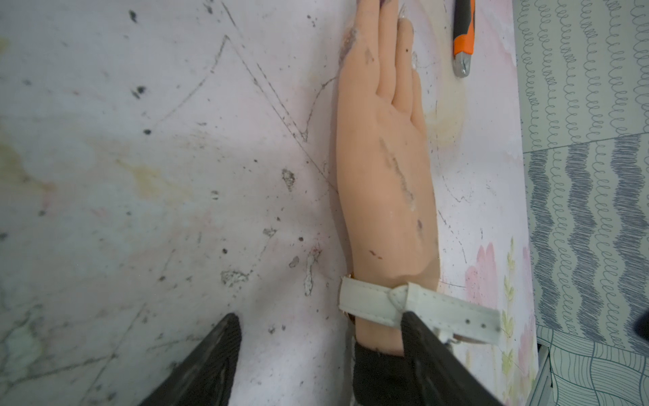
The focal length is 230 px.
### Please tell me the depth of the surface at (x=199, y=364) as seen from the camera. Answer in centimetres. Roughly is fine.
approx. 7 centimetres

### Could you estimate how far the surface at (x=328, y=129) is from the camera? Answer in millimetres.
approx. 132 millimetres

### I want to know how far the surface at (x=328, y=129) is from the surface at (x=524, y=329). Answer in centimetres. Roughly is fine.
approx. 47 centimetres

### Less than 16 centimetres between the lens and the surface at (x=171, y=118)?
yes

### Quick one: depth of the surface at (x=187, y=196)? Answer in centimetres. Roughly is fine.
approx. 9 centimetres

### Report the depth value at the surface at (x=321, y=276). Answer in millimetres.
approx. 125 millimetres

